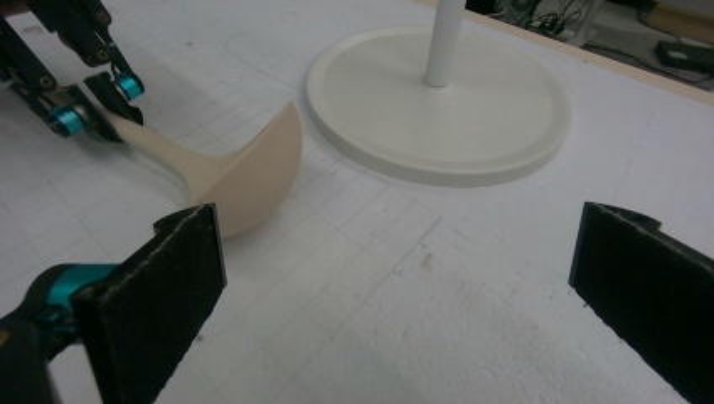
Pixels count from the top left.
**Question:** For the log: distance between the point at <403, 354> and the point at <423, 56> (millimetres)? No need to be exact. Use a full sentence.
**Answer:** The actual distance between the point at <403, 354> and the point at <423, 56> is close to 251 mm.

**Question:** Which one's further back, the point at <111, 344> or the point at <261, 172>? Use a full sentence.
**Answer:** Between the point at <111, 344> and the point at <261, 172>, the more distant from the lens is the point at <261, 172>.

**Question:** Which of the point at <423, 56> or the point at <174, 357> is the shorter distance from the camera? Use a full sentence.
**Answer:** The nearer to the camera, of the point at <423, 56> and the point at <174, 357>, is the point at <174, 357>.

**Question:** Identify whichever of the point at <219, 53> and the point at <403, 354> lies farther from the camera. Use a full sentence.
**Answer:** Checking the point at <219, 53> against the point at <403, 354>, the farther from the camera turns out to be the point at <219, 53>.

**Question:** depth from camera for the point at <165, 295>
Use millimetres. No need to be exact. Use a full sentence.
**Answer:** Looking through the camera, the point at <165, 295> is about 66 mm away.

